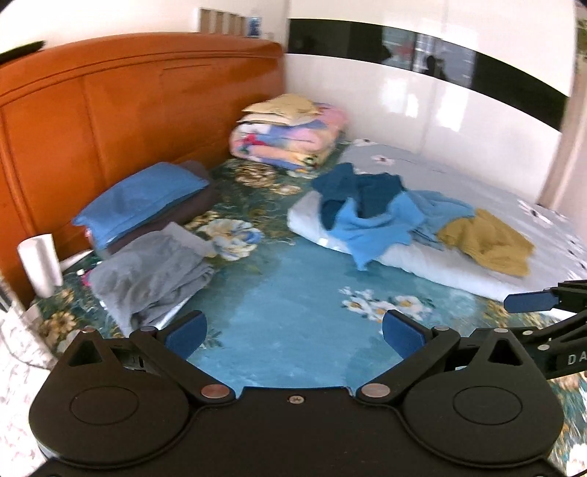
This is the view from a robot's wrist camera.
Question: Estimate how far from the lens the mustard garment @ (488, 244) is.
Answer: About 753 mm

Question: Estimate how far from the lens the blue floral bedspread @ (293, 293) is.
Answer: About 667 mm

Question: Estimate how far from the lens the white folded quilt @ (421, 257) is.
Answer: About 725 mm

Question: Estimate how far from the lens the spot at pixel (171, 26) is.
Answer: About 798 mm

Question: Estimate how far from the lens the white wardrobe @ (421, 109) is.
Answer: About 1578 mm

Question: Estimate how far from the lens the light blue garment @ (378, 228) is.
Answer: About 748 mm

